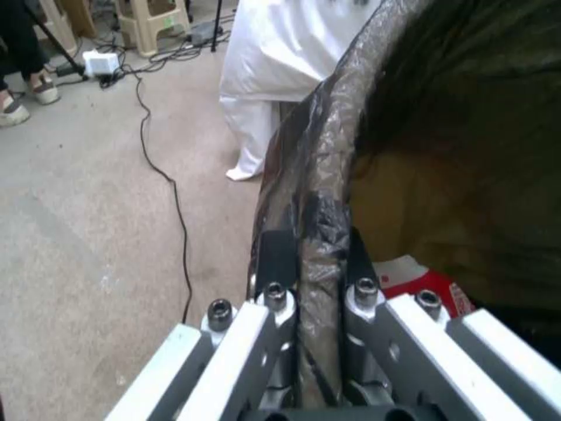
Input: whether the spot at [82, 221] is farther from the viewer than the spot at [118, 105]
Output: Nope.
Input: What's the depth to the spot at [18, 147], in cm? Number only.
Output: 113.1
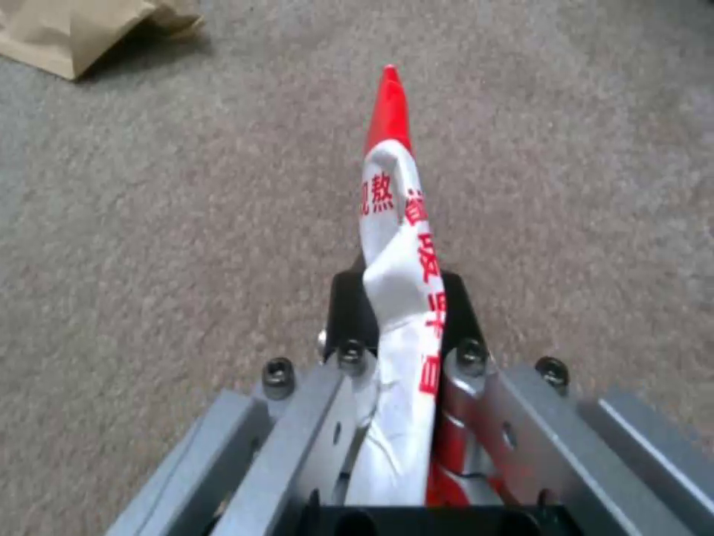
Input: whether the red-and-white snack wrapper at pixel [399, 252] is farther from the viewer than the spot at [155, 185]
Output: Nope.
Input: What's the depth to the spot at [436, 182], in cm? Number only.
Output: 19.5
